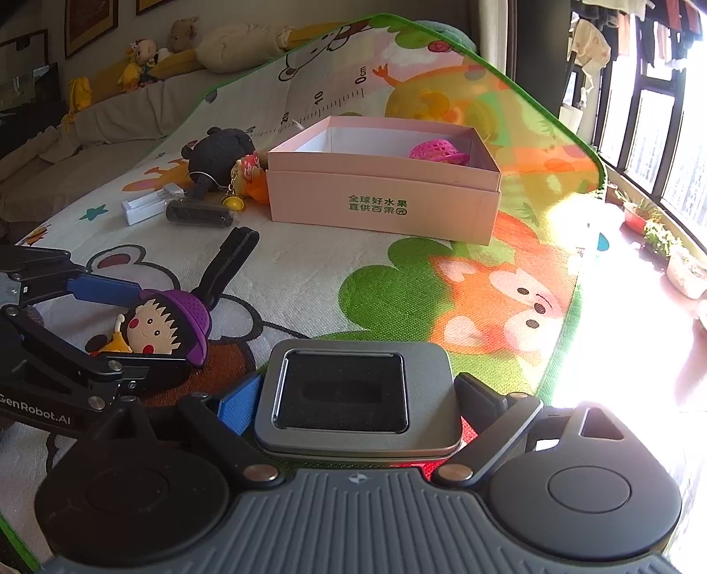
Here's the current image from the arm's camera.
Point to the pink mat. I can't answer that: there isn't a pink mat in the photo.
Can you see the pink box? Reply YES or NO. YES.
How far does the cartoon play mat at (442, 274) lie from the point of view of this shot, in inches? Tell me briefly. The camera is 9 in from the cartoon play mat at (442, 274).
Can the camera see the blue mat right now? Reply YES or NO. NO.
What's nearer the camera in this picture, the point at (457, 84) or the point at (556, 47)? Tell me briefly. The point at (457, 84), by the look of it.
